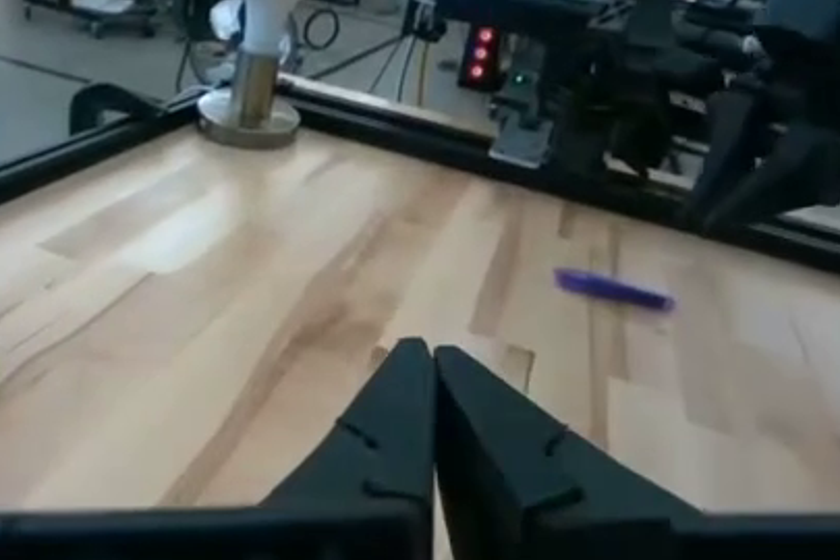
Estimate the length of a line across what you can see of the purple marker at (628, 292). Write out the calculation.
Physical span ~ 8.6 cm
Edge pixels: (555, 276), (673, 302)
Span in pixels = sqrt((673 - 555)**2 + (302 - 276)**2) = 121 px
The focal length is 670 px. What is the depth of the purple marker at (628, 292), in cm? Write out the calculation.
Distance from the camera = focal length * physical span / span in pixels = 670 * 8.6 / 121 = 47.6 cm
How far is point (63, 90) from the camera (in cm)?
300.3
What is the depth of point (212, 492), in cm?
27.6
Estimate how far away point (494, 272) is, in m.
0.487
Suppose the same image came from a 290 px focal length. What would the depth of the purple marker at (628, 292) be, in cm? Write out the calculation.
Distance from the camera = focal length * physical span / span in pixels = 290 * 8.6 / 121 = 20.6 cm
